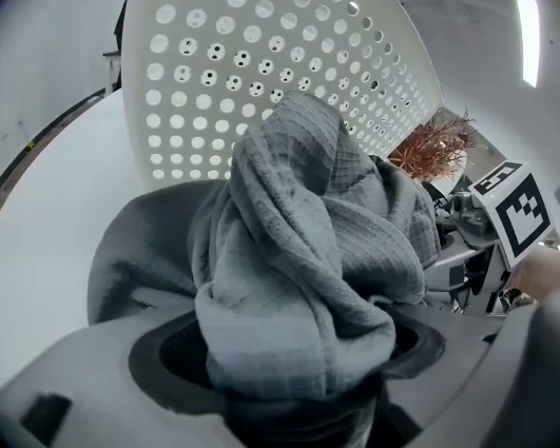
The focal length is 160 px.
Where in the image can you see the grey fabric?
(292, 268)

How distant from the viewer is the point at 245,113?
0.11 metres

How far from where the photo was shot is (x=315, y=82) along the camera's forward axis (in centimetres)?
9.8

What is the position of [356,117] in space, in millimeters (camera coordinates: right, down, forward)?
(80, -113, 138)

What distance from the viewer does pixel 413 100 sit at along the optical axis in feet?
0.42

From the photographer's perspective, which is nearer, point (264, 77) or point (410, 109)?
point (264, 77)

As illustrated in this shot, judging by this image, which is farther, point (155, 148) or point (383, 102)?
point (383, 102)

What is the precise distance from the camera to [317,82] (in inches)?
3.87

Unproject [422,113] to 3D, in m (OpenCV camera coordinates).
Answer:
(0.199, -0.160, 0.148)

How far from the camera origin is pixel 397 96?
120 mm

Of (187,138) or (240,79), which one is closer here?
(240,79)

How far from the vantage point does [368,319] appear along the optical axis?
6.2 centimetres

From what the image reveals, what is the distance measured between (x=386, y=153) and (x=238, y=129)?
0.23 meters

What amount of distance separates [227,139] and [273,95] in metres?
0.05

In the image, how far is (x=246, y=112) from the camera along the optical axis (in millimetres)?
107

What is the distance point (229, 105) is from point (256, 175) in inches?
2.68

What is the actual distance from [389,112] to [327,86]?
0.10 metres

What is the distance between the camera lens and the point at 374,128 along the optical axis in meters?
0.16
